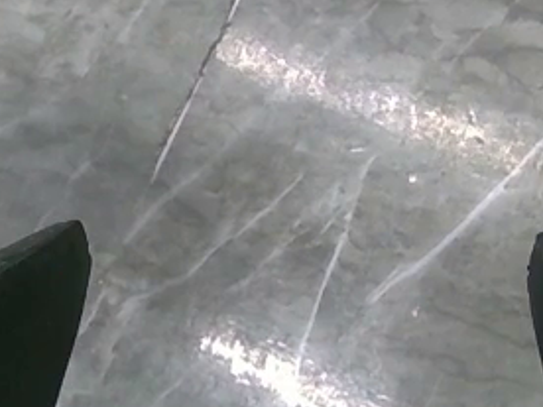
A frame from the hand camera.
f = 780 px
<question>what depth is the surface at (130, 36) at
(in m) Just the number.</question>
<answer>0.310</answer>
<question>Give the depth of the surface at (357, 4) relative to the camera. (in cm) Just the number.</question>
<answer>27.2</answer>
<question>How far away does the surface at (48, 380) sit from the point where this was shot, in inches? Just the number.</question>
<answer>5.4</answer>
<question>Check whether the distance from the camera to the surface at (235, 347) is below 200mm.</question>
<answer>No.</answer>
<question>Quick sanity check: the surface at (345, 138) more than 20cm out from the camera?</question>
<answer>Yes.</answer>
